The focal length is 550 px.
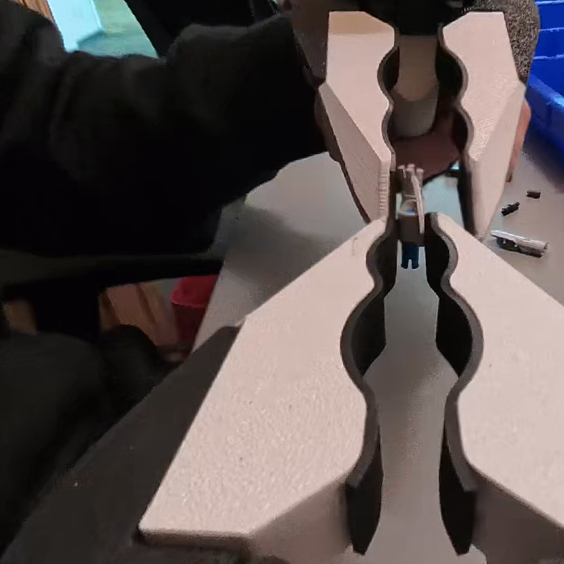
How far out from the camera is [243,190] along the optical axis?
0.385m

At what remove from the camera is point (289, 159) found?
35.9 centimetres

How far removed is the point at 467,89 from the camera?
18.1 cm

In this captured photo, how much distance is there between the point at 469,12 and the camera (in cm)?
20.3

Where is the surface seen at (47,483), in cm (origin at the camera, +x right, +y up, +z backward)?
(-9.9, -9.1, -28.5)

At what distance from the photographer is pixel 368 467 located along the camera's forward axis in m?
0.071

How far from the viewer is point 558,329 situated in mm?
86

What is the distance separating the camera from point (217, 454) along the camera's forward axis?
0.252 feet

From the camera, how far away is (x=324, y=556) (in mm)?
75

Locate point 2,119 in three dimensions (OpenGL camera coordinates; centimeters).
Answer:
(-15.5, 9.6, -37.3)

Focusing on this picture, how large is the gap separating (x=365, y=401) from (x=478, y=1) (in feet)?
0.630

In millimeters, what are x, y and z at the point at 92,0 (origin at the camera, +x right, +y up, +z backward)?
(-1502, 2407, -5193)

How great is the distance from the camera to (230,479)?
73 millimetres

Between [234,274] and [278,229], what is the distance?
0.059m
